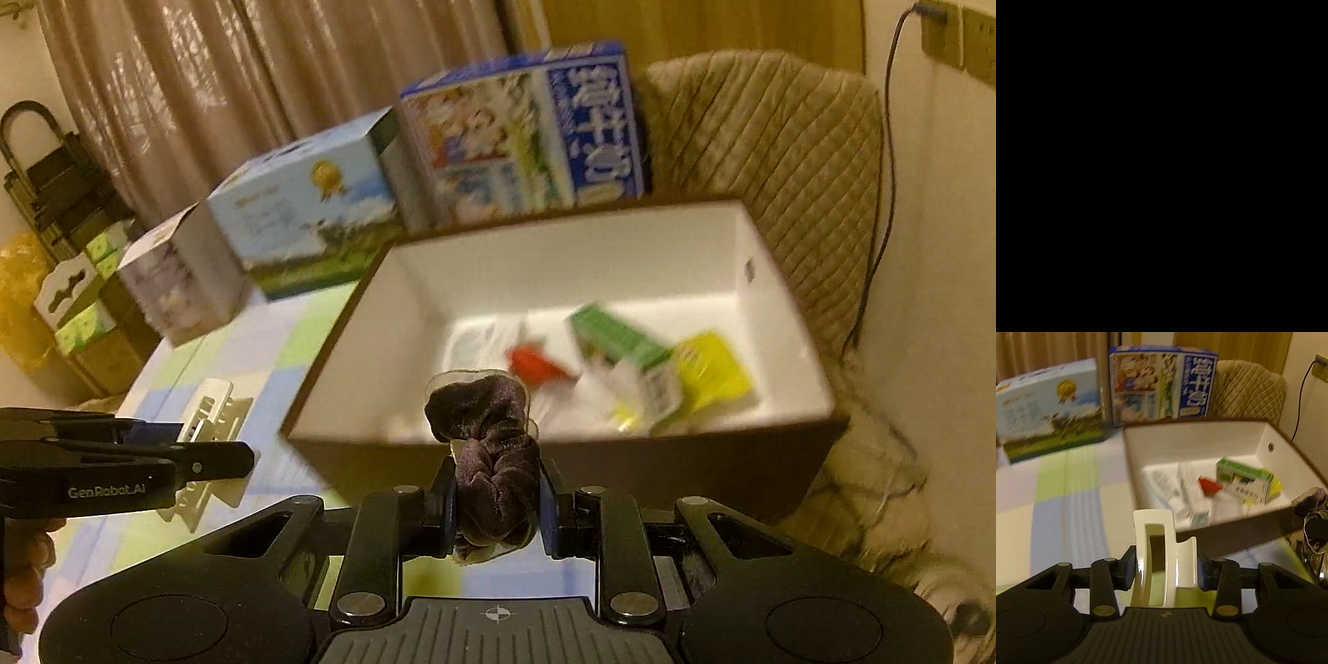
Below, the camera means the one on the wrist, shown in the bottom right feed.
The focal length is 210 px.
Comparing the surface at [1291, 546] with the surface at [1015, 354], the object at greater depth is the surface at [1015, 354].
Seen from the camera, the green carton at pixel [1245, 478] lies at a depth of 14.6 inches.
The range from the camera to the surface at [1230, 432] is 17.5 inches.
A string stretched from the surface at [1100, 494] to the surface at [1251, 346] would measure 27.7 inches.
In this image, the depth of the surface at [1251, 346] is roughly 21.9 inches.
